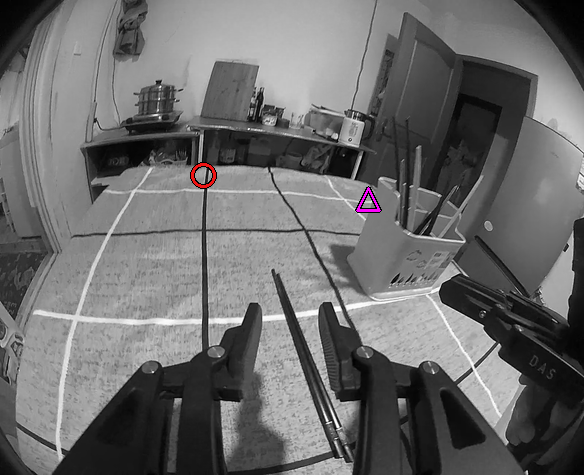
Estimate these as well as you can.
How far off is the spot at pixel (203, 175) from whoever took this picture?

48.8 centimetres.

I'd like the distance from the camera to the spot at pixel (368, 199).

58.1 centimetres.

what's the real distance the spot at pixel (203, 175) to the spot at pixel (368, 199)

43.6 centimetres.

